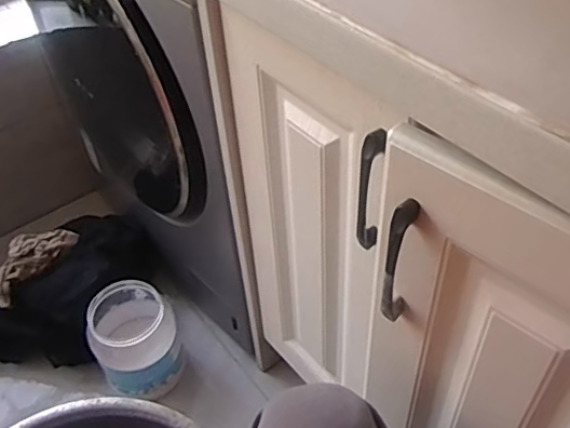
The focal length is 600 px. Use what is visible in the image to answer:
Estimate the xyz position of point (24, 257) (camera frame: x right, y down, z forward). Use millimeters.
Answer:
(-439, 74, 1017)

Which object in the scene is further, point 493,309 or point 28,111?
point 28,111

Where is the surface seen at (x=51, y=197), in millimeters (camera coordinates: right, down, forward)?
(-509, -36, 1315)

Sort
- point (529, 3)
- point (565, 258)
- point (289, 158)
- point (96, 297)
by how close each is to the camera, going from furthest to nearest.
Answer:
point (96, 297) > point (289, 158) > point (565, 258) > point (529, 3)

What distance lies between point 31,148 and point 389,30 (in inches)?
40.90

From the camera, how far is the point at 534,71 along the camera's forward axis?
318 mm

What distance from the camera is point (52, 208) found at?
1329 mm

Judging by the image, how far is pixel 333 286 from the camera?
2.259 ft

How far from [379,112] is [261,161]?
0.865 feet

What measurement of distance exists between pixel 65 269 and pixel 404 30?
81.6 cm

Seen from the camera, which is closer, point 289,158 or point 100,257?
point 289,158

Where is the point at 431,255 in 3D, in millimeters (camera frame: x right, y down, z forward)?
(107, 30, 438)

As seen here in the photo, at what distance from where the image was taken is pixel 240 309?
0.991 metres

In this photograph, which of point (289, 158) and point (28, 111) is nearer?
point (289, 158)

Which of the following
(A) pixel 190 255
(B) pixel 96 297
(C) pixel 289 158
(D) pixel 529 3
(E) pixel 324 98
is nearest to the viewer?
(D) pixel 529 3

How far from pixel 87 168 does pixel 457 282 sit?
3.412 feet

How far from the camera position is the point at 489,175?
375 mm

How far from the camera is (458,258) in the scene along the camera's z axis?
438 millimetres

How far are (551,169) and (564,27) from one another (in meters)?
0.075

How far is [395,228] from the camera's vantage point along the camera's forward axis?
427 millimetres

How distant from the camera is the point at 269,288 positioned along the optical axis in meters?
0.863

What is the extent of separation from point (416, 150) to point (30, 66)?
0.961 meters

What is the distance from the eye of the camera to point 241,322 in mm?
1000
